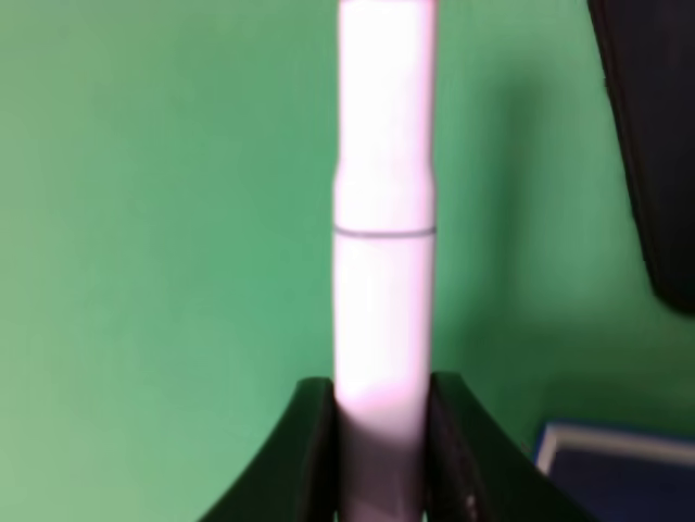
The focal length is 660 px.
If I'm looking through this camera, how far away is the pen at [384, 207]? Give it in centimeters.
Roughly 9.7 cm from the viewpoint.
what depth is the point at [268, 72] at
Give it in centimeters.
Depth: 19.1 cm.
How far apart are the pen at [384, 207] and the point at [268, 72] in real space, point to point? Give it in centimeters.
Roughly 10.9 cm.
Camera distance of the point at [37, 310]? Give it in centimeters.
Looks like 21.2 cm.
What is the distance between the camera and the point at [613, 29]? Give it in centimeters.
I'd say 18.4 cm.
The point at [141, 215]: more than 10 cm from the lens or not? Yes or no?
yes
